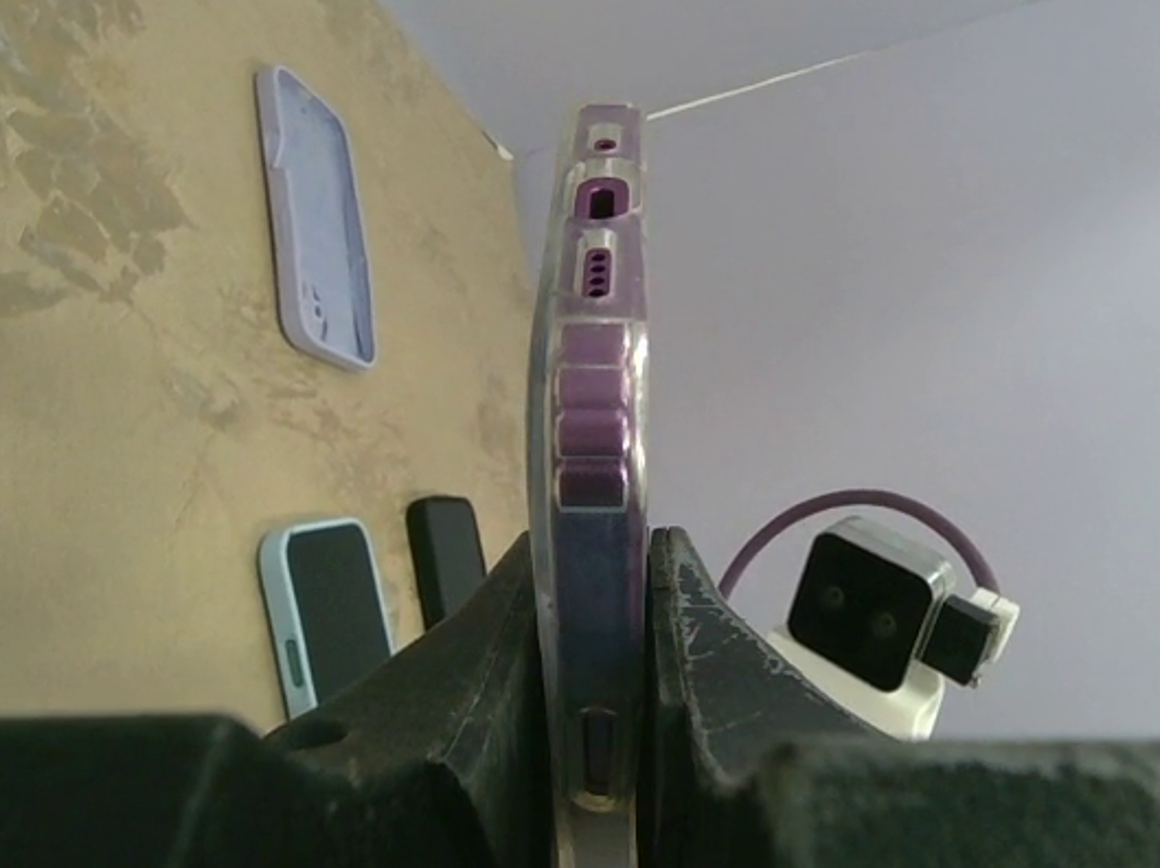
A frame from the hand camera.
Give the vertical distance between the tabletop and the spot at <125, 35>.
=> Its height is 0.0 centimetres.
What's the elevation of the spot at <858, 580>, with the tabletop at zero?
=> It's 22.8 centimetres up.
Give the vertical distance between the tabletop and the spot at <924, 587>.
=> Its height is 24.6 centimetres.
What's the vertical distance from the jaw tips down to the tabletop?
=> I'd estimate 19.2 centimetres.
